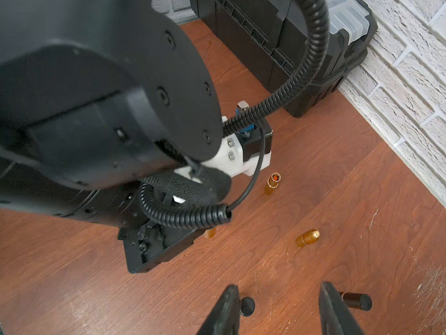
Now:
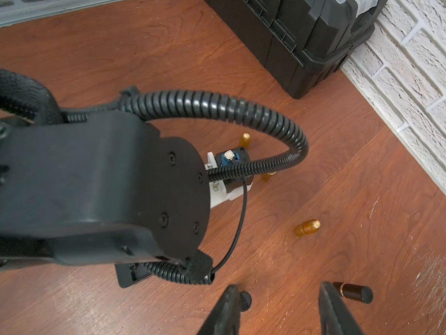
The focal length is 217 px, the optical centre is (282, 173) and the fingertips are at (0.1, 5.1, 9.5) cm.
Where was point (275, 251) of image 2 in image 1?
[277, 262]
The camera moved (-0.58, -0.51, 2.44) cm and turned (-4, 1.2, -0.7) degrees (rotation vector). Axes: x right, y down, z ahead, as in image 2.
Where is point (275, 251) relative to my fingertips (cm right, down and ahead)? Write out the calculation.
Same point in image 1: (277, 262)
Lens distortion: small
Without the rotation = (277, 262) rotated by (4, -1.2, 0.7) degrees = (272, 245)
Shift in y = 245 - 251 = -6 px, too small to triangulate
Estimated depth ~ 35.6 cm
Right of the camera ~ -1.1 cm
Down from the camera ~ 12.0 cm
From the fingertips = (right, down, depth) - fingertips = (-1.1, 12.0, 35.6) - (0.1, 5.1, 9.5) = (-1.2, 6.9, 26.1) cm
Would the fingertips close on that exact spot? no
